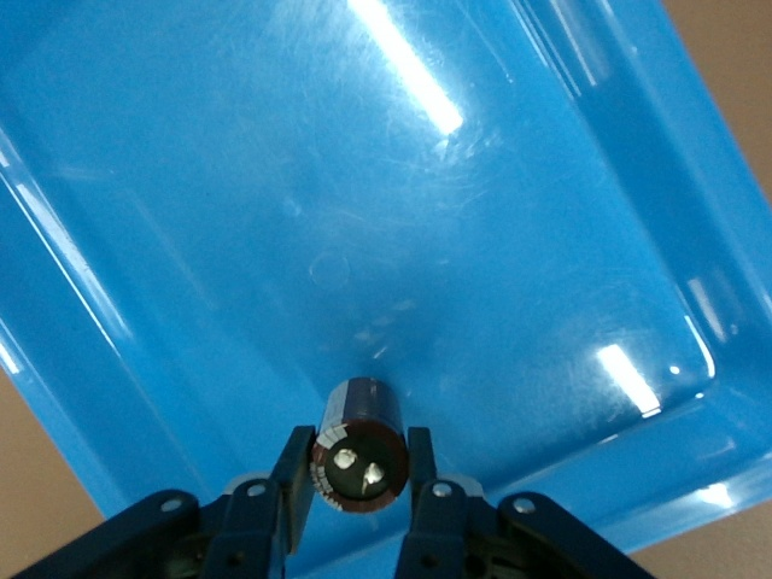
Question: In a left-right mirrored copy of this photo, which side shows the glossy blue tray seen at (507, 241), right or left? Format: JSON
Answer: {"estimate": "left"}

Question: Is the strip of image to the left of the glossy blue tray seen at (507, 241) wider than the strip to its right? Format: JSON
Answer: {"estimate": "yes"}

